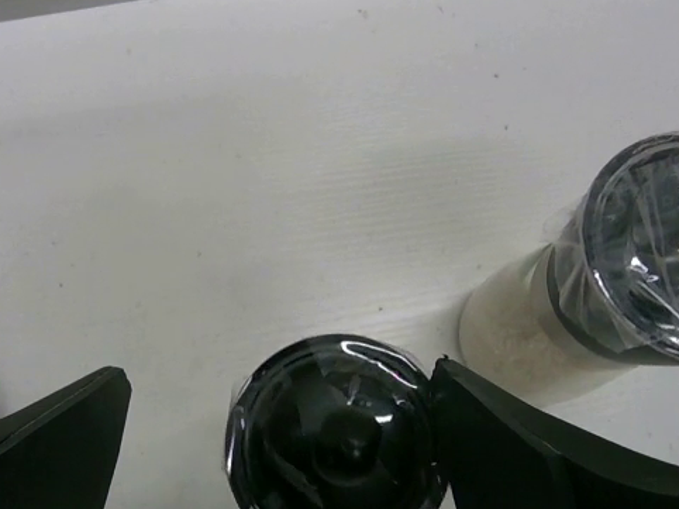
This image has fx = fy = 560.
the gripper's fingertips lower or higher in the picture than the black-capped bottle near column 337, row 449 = Higher.
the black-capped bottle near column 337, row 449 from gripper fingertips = 2.9 cm.
